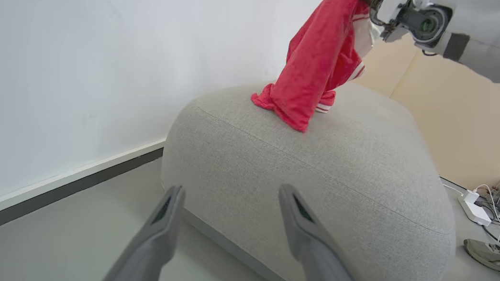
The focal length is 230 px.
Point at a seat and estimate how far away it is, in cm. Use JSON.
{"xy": [340, 182], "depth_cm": 38.0}
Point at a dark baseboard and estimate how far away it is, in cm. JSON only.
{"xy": [39, 201], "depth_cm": 52.4}
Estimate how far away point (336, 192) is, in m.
0.377
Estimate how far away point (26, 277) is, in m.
0.430
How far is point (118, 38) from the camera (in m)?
0.507
